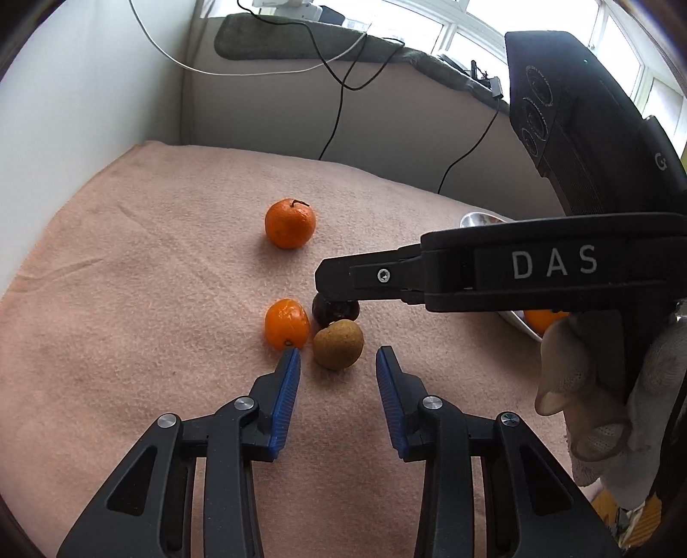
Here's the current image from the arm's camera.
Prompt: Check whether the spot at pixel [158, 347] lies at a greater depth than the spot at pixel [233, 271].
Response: No

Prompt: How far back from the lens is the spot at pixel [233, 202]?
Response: 0.203 m

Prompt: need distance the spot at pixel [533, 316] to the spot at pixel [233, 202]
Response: 0.268 m

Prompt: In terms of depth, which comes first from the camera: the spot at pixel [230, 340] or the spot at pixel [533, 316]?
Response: The spot at pixel [230, 340]

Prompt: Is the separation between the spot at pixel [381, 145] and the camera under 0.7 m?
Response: Yes

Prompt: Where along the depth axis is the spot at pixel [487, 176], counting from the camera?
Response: 0.453 m

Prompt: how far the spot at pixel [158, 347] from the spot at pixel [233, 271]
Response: 0.068 m

